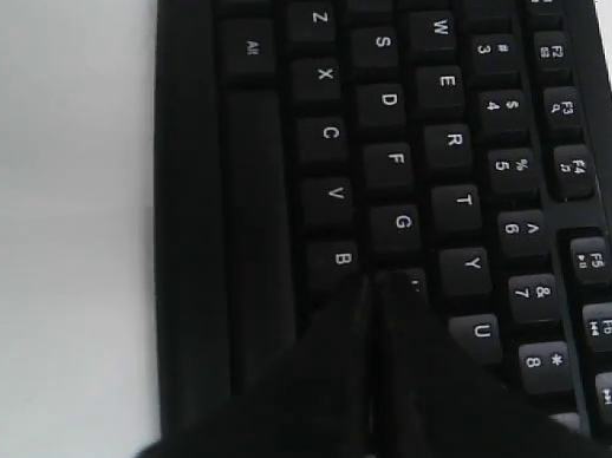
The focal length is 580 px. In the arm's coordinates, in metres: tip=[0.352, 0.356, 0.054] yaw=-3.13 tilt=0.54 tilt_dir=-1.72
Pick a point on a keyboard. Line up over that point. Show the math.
Keyboard: pixel (385, 100)
Where the gripper would land: (355, 331)
Gap right in the picture: about 0.009 m
Gap up in the picture: about 0.068 m
Picture right, in the arm's axes = (cos(yaw), sin(yaw)) = (cos(-3.13), sin(-3.13)) = (-1.000, -0.012)
Picture up, in the arm's axes = (-sin(yaw), cos(yaw)) = (0.012, -1.000)
Move = gap right * picture right + gap up * picture up = 0.009 * (-1.000, -0.012) + 0.068 * (0.012, -1.000) = (-0.008, -0.068) m
Target = tip + move = (0.352, 0.356) + (-0.008, -0.068) = (0.344, 0.288) m
Length of the move = sqrt((-0.008)^2 + (-0.068)^2) = 0.068 m
Lined up to begin with (within 0.02 m)? 0.068 >= 0.02, so no
